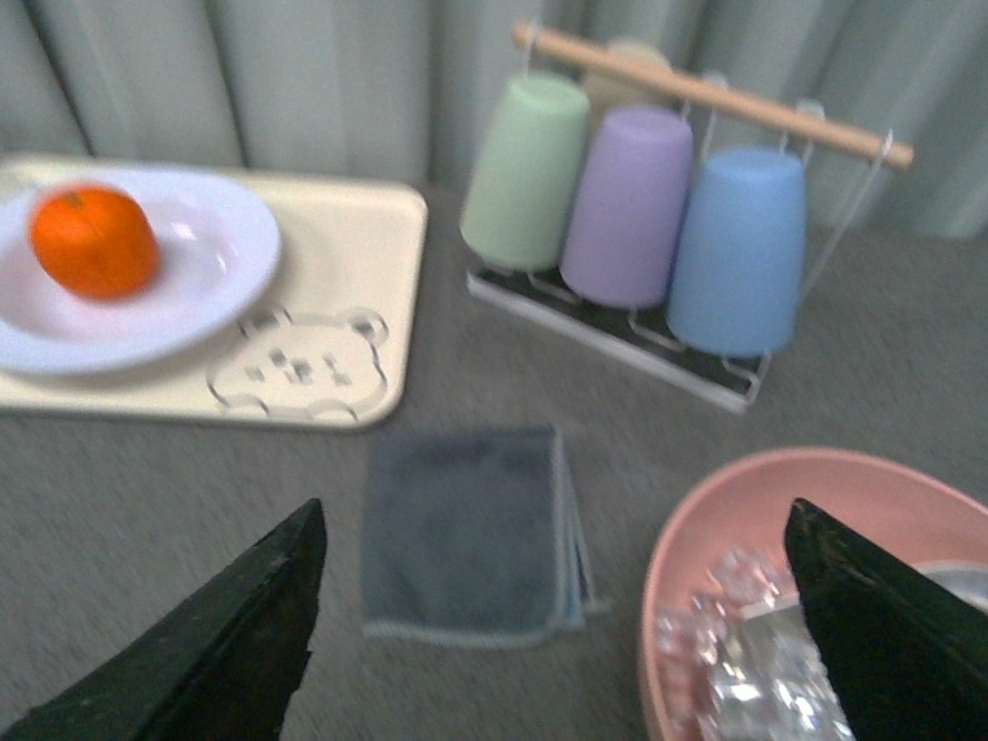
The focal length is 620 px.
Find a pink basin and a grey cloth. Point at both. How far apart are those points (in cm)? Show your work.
Pink basin: at (735, 507), depth ≈ 29.6 cm
Grey cloth: at (470, 534), depth ≈ 34.5 cm
Offset in the image plane ≈ 13.3 cm
Depth offset = 34.5 − 29.6 = 4.9 cm
Distance = √(offset in the image plane² + depth offset²) = √(13.3² + 4.9²) = 14.2 cm
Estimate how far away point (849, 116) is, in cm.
56.6
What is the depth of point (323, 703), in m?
0.289
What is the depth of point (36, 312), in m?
0.437
